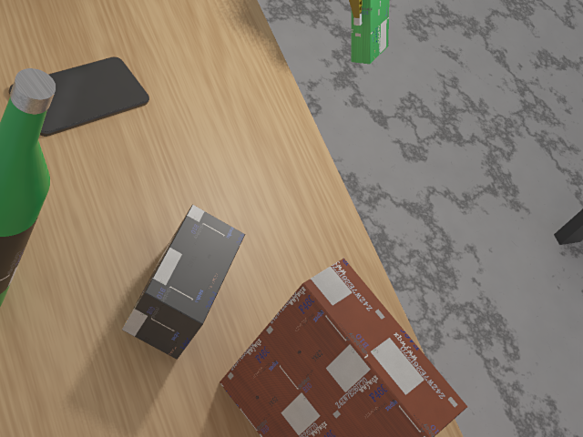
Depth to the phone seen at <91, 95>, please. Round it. Maybe 1.13 m.
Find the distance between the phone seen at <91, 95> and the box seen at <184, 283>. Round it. They're about 0.30 m apart.
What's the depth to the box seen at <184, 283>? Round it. The box seen at <184, 283> sits about 0.96 m away.
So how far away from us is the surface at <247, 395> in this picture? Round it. Estimated at 0.97 m.
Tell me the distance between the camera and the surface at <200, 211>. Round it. Approximately 1.02 m.
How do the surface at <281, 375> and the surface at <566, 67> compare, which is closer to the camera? Closer: the surface at <281, 375>
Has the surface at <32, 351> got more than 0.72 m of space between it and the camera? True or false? true
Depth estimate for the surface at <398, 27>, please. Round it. It's 2.70 m away.
